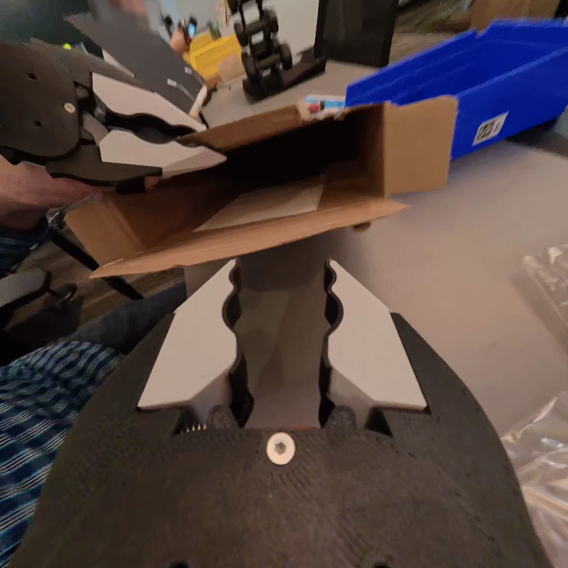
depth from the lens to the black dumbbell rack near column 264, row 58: 950 mm
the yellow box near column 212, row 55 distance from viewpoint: 1375 mm
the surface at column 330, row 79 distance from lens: 867 mm
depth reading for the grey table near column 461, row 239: 301 mm
